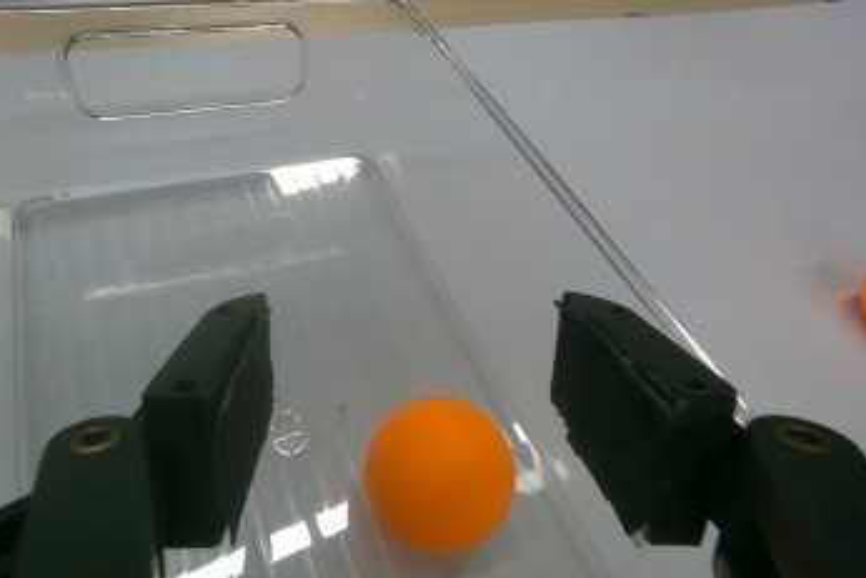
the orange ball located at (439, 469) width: 4 cm
